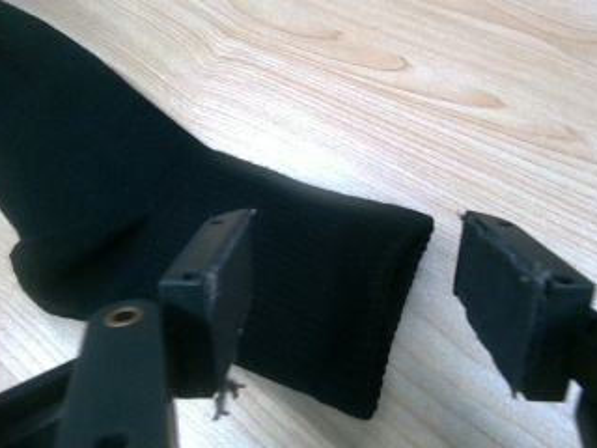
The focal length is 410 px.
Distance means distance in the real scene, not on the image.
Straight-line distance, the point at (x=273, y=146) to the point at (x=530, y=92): 12.7 cm.
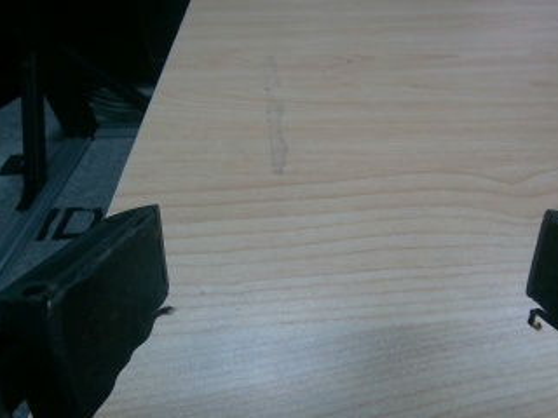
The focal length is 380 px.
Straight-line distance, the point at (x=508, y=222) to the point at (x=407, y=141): 7.4 cm.
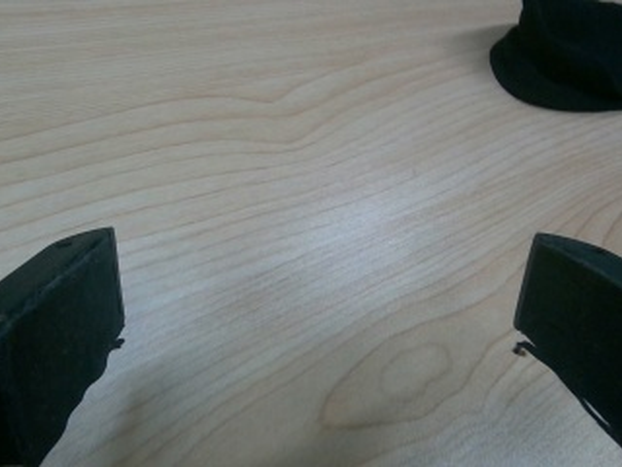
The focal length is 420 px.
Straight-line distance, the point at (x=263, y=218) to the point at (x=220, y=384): 5.7 cm.
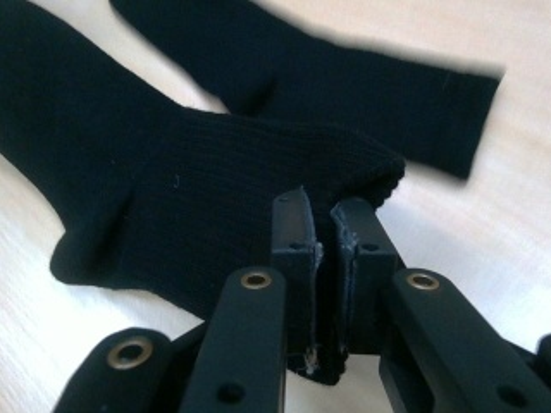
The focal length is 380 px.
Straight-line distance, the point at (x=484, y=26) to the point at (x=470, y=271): 16.1 cm.
